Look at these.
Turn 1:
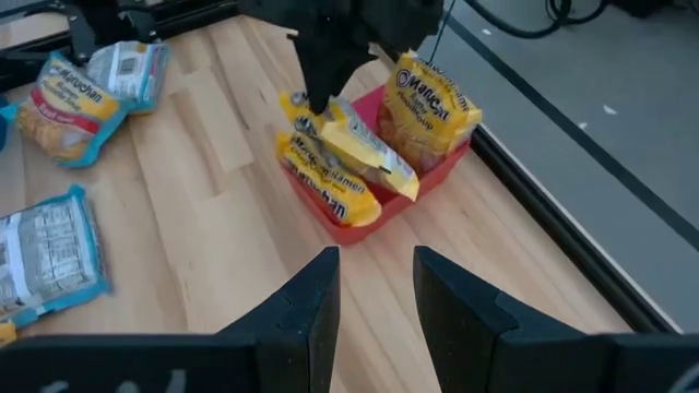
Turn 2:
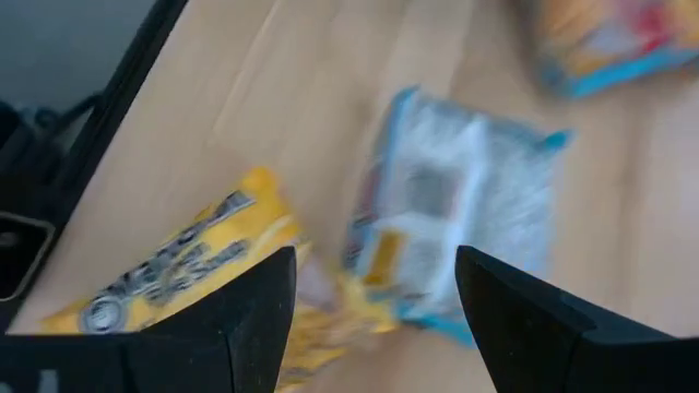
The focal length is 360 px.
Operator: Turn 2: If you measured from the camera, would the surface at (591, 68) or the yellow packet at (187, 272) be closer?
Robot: yellow packet at (187, 272)
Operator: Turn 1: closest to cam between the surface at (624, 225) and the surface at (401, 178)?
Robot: surface at (401, 178)
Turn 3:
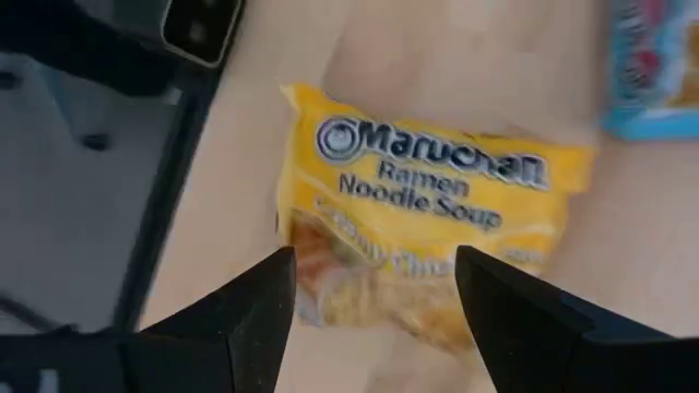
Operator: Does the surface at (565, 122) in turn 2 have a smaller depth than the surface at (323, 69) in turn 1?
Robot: yes
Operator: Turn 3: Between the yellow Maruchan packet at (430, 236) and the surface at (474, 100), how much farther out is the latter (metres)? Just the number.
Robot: 0.025
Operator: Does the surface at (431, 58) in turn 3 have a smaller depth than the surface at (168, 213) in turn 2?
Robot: yes
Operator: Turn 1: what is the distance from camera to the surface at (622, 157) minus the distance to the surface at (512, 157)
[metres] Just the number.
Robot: 1.021
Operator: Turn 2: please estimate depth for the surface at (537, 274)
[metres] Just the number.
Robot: 0.196
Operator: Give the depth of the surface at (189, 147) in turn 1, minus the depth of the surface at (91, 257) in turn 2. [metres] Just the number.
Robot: 0.267
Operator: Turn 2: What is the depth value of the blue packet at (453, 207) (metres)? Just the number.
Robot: 0.186
